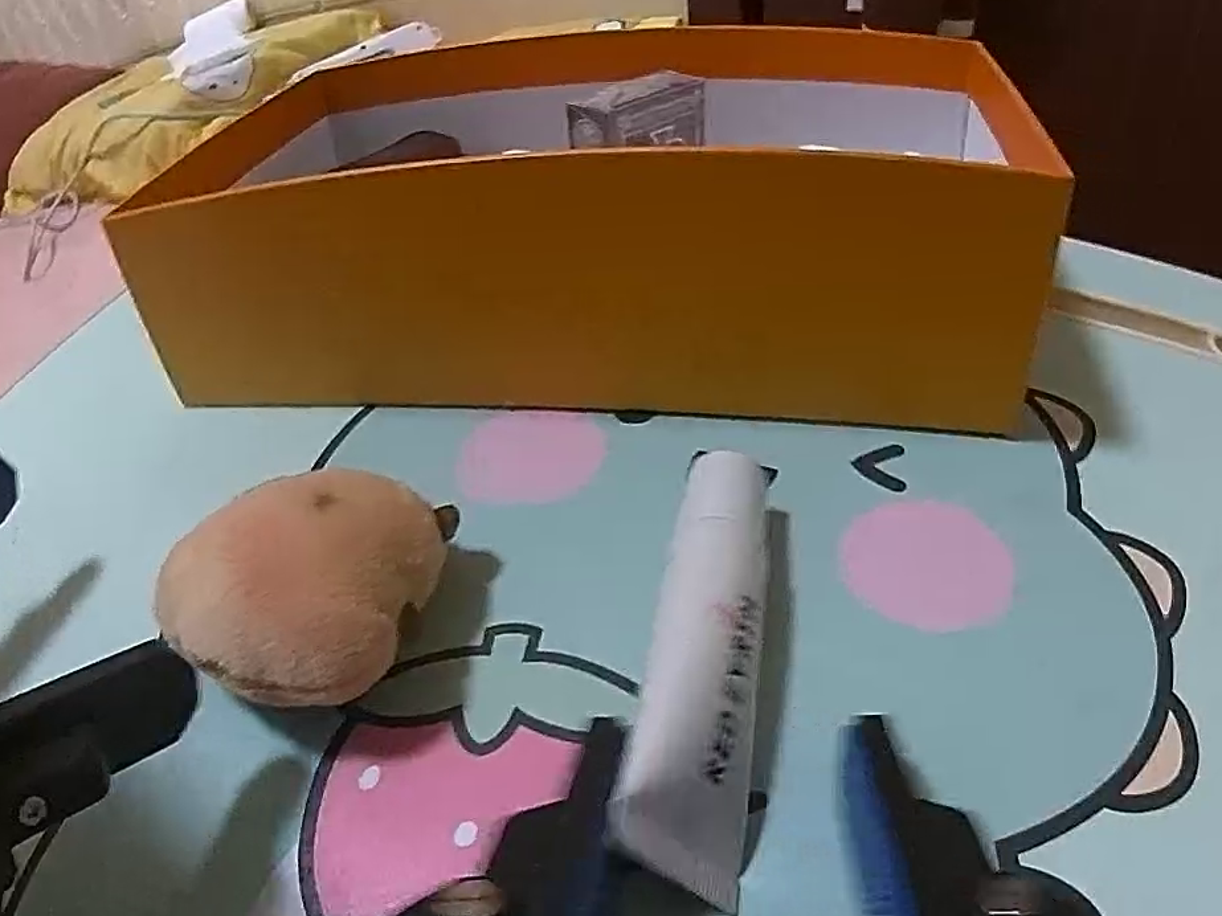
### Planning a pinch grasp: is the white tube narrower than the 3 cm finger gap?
yes

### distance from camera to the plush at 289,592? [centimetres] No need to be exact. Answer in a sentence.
Its depth is about 12 cm.

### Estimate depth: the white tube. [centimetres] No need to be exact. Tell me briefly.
Looks like 11 cm.

